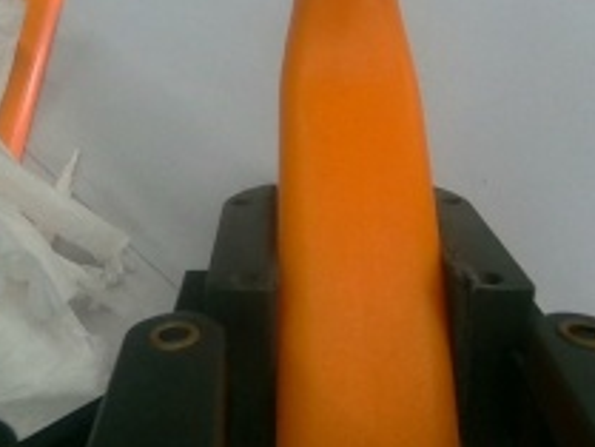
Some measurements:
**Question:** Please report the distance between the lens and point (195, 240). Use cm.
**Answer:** 17.6

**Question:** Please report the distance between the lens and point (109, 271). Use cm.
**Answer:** 16.7

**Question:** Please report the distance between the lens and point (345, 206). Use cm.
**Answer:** 8.9

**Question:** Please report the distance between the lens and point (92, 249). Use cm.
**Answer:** 16.5

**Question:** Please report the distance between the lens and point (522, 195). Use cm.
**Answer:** 18.9

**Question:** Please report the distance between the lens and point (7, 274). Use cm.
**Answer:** 14.6

